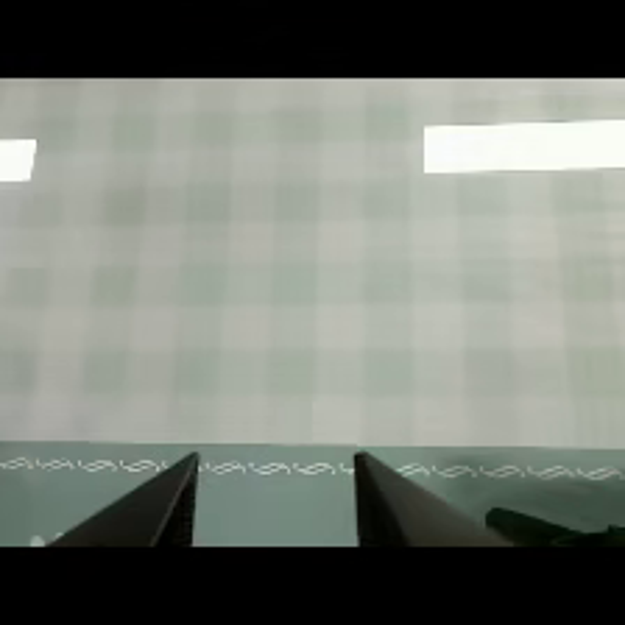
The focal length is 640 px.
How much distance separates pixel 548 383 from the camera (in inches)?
19.59

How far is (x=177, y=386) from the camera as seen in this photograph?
52.8cm

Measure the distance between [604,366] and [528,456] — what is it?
93 millimetres

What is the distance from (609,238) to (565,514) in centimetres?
22.9

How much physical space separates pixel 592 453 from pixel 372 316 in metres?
0.20

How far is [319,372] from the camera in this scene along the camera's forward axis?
0.52 m

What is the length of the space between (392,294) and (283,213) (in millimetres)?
121

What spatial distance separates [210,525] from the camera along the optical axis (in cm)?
48.3

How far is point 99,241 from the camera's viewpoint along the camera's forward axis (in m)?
0.58

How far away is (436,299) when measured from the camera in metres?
0.53

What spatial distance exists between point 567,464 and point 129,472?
0.34 m

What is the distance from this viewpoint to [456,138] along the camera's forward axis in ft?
1.85

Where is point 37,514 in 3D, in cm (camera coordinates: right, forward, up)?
(-18.5, 50.7, -13.3)

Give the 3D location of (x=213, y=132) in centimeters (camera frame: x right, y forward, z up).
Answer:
(-5.4, 60.1, 20.2)

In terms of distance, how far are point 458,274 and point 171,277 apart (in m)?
0.24

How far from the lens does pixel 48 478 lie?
0.52m

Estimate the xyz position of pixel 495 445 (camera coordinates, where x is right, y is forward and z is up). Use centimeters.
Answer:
(17.1, 48.8, -7.5)

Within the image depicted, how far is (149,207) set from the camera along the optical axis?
22.87 inches
